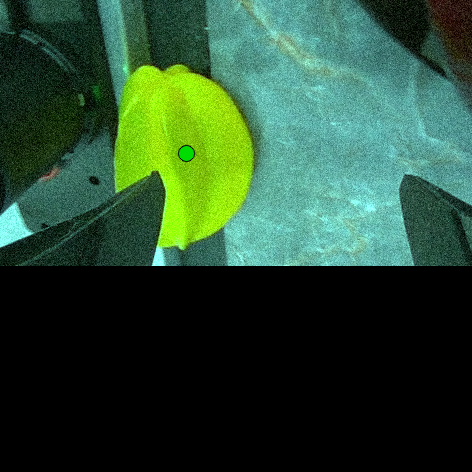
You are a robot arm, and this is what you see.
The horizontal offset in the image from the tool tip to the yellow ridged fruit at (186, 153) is 38 millimeters left.
